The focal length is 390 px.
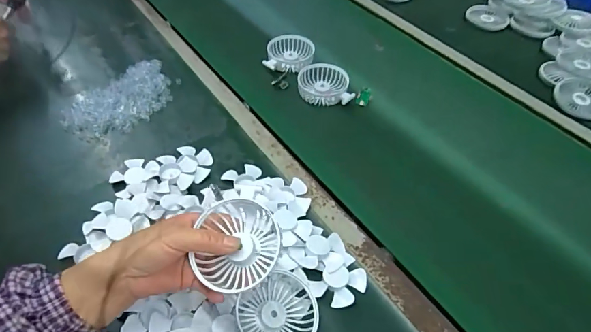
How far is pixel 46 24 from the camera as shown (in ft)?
2.85

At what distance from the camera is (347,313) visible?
0.45m

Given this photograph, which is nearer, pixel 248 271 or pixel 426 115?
pixel 248 271

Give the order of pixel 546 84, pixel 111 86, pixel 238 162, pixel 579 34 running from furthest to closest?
1. pixel 579 34
2. pixel 546 84
3. pixel 111 86
4. pixel 238 162

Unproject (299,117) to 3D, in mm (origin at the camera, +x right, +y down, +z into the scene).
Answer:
(6, -85, 688)

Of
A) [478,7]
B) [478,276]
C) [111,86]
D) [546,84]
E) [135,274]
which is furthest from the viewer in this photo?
[478,7]

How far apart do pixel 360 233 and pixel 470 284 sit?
0.15m

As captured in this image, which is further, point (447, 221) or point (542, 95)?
point (542, 95)

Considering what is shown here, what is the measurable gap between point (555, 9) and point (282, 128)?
691 mm

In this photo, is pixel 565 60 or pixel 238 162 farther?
pixel 565 60

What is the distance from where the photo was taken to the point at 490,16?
92.3 centimetres

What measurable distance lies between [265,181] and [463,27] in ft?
2.11

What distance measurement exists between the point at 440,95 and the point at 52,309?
755 millimetres

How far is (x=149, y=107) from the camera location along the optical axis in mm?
663

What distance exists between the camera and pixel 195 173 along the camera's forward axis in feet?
1.85

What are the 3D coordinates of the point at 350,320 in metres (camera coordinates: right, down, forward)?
(0.062, 0.178, 0.449)

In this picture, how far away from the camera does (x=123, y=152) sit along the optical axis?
0.60 metres

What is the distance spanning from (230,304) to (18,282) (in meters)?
0.20

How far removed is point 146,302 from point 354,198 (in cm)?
31.8

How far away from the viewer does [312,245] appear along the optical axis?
1.621 feet

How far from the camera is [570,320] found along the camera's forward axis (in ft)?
1.48

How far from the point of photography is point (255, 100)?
708 mm

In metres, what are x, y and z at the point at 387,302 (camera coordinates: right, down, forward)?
(0.108, 0.161, 0.461)
